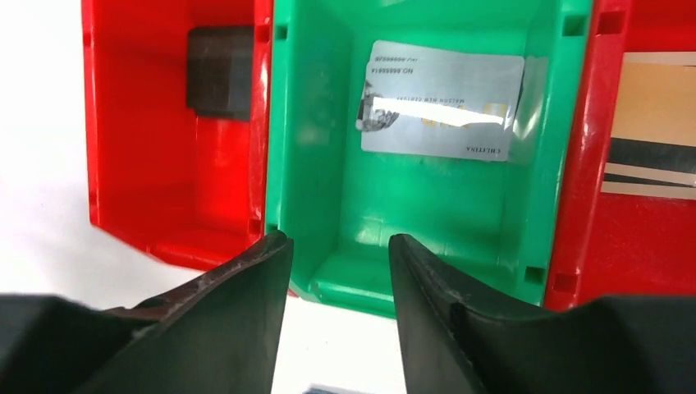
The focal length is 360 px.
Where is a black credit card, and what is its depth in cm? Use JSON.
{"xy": [219, 73], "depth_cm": 23.7}
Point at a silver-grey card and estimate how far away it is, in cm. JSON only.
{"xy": [441, 100], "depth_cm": 20.6}
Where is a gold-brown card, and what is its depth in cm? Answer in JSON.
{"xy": [652, 126], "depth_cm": 17.3}
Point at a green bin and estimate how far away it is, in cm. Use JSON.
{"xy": [353, 238], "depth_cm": 23.7}
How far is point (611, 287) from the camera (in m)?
0.189
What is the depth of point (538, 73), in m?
0.145
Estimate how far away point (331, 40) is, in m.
0.191
